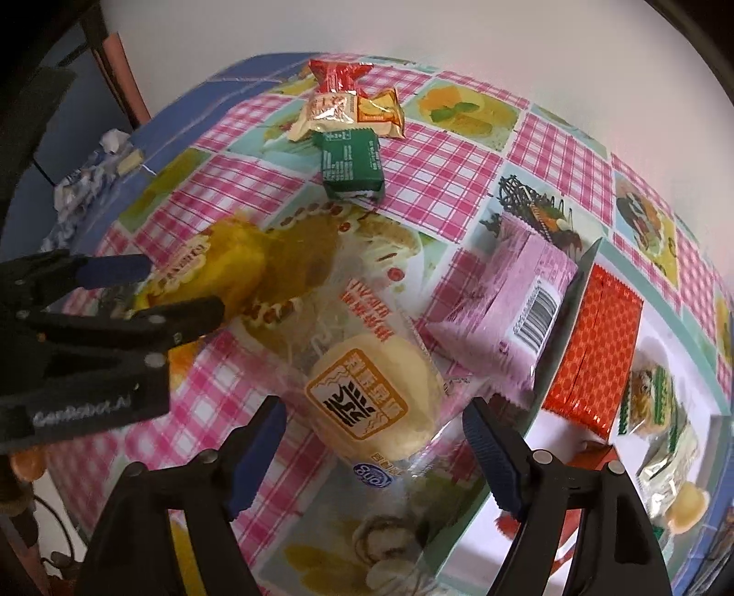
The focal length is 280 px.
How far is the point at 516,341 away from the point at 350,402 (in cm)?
7.9

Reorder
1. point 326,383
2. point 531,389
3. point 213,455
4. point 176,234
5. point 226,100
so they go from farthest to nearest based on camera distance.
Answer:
point 226,100, point 176,234, point 531,389, point 326,383, point 213,455

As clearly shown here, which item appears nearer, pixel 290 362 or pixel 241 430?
pixel 241 430

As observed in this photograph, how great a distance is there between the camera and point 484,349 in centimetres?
12.5

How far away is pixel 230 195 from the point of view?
192mm

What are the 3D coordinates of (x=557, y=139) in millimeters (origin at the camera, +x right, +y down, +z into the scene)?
(208, -206, 215)

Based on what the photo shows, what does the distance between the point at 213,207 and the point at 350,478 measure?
0.216 meters

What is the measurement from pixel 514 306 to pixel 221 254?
14.2 cm

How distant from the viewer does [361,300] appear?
0.105m

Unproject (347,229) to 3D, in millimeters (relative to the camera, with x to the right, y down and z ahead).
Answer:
(-16, -61, 177)

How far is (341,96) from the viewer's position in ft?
0.584

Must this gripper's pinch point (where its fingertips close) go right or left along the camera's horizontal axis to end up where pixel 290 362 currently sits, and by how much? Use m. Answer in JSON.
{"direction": "left", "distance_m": 0.045}

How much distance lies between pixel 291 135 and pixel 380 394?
22.1 centimetres

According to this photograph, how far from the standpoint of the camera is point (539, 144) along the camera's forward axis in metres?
0.212

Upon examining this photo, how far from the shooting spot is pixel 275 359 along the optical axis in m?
0.149

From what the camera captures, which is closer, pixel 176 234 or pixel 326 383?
pixel 326 383

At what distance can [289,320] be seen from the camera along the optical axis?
0.156 meters

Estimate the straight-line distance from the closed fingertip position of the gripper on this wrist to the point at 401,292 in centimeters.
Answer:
6.4

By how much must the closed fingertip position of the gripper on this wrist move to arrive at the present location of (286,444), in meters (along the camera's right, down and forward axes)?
(-0.045, 0.027, 0.004)

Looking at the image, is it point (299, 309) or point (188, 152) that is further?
point (188, 152)

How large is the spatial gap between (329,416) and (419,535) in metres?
0.090

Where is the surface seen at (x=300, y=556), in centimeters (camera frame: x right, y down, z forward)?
(-3.9, 12.7, 11.1)

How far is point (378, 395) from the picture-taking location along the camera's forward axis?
0.093 metres

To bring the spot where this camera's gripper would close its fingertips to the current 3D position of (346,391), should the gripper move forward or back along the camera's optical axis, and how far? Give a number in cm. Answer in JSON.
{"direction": "back", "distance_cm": 3.5}

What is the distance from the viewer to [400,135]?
19.9 centimetres

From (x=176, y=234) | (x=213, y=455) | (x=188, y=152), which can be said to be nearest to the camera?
(x=213, y=455)

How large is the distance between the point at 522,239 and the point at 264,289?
154 millimetres
